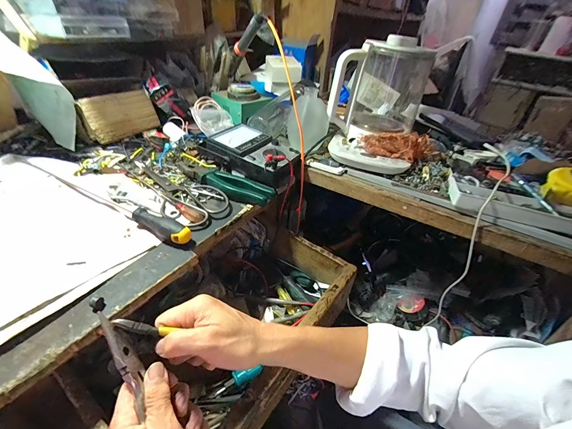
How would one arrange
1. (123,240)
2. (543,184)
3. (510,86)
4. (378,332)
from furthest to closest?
1. (510,86)
2. (543,184)
3. (123,240)
4. (378,332)

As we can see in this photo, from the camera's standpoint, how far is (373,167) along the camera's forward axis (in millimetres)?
553

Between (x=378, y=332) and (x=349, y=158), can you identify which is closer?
(x=378, y=332)

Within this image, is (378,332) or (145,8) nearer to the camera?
(378,332)

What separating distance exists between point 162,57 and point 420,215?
26.94 inches

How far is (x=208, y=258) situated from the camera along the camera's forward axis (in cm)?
57.2

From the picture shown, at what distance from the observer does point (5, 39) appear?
1.594 ft

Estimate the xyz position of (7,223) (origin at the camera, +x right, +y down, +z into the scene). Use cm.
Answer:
(-39.5, 1.3, 40.2)

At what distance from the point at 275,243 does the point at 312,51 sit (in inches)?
29.68

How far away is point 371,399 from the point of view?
312 mm

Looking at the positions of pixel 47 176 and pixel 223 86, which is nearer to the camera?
pixel 47 176

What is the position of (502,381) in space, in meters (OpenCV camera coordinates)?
(0.210, 0.162, 0.275)

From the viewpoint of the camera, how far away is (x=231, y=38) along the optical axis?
2.686ft

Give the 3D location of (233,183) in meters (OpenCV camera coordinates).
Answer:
(-0.094, -0.055, 0.503)

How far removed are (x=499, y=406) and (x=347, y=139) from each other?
1.642 ft

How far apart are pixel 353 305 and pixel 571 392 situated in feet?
1.887

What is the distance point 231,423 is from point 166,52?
0.758m

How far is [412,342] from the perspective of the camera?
13.86 inches

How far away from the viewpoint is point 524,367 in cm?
27.0

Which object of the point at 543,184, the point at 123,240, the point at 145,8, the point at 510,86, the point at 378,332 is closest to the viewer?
the point at 378,332

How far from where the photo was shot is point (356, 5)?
1.020 m

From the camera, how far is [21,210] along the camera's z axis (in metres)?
0.422

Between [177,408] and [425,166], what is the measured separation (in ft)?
1.809
